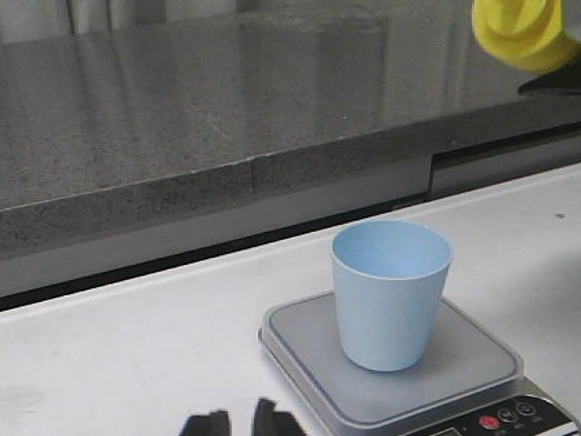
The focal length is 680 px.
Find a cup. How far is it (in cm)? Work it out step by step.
Location: (391, 262)
Endpoints: (391, 220), (391, 370)
Apparent size = 370 − 220 = 150 px
Real size ≈ 10.1 cm
Distance = focal length × real size ÷ apparent size = 680 × 10.1 ÷ 150 = 45.8 cm
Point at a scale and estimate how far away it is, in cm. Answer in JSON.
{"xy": [443, 428], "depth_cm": 43.2}
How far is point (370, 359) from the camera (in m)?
0.450
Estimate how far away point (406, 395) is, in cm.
43.8
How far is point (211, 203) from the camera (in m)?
0.633
